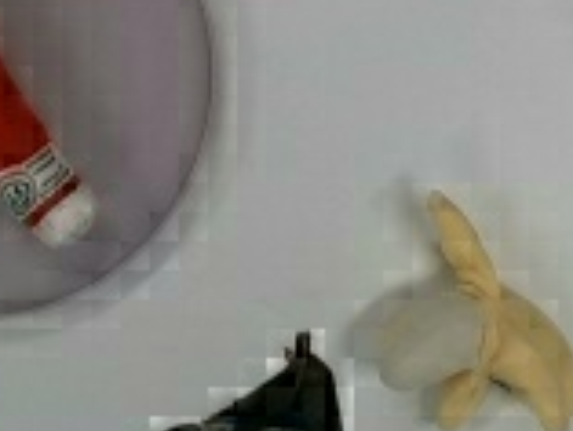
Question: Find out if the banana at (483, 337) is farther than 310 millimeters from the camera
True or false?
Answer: True

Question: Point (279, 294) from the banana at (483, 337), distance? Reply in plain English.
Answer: My estimate is 104 millimeters.

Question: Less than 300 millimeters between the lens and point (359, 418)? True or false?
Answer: False

